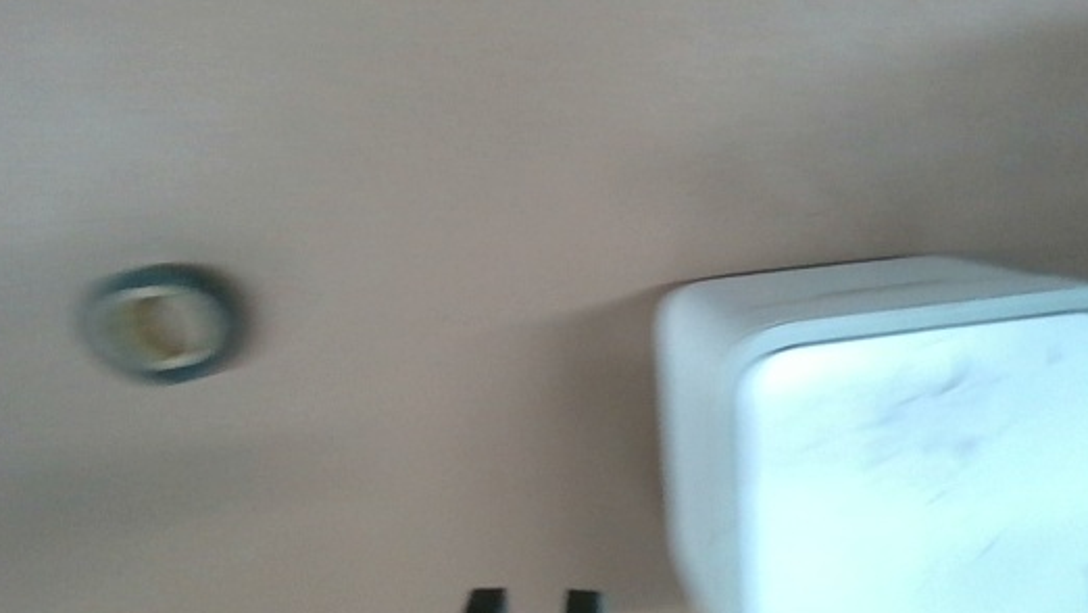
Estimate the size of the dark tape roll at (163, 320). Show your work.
Actual size ≈ 7.0 cm
Edges: (76, 325), (246, 325)
Size in the image = 246 − 76 = 170 px
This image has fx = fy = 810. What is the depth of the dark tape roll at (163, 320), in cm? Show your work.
Distance from the camera = focal length × actual size / size in the image = 810 × 7.0 / 170 = 33.4 cm
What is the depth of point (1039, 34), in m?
0.35
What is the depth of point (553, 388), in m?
0.37
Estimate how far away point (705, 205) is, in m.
0.35
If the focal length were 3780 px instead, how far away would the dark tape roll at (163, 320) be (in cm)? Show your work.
Distance from the camera = focal length × actual size / size in the image = 3780 × 7.0 / 170 = 155.6 cm
